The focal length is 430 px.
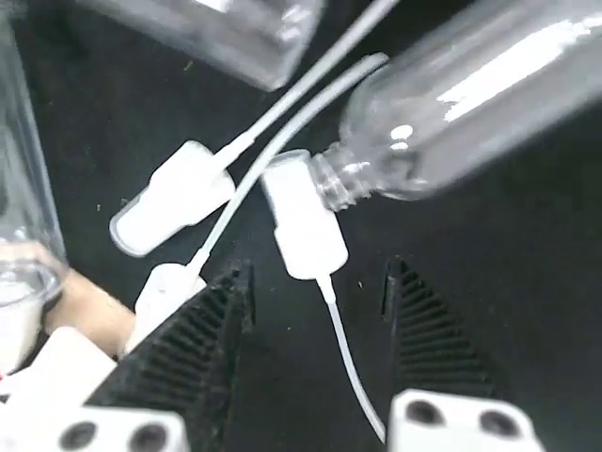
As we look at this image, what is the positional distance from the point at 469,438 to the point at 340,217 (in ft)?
0.34

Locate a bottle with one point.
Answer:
[469,93]

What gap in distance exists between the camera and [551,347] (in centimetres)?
19.7

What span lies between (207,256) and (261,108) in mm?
61

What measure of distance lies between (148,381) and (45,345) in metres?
0.10

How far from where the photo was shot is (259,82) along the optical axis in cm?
14.4

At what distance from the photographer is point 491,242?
174 millimetres

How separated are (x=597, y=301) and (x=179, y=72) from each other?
0.20m

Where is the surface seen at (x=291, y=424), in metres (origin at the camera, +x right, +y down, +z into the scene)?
(-0.002, 0.097, 0.206)

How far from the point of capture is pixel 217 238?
0.17 metres

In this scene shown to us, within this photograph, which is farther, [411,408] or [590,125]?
[590,125]

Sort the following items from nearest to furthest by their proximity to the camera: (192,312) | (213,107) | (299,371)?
(192,312), (213,107), (299,371)

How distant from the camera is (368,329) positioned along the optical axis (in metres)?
0.19

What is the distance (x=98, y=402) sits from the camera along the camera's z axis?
8.2 centimetres

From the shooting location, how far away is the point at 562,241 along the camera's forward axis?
17.6 cm

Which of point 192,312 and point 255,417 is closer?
point 192,312

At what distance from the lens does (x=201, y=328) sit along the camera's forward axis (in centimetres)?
10.2

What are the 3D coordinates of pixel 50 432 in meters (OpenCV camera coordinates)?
(-0.042, 0.036, 0.072)
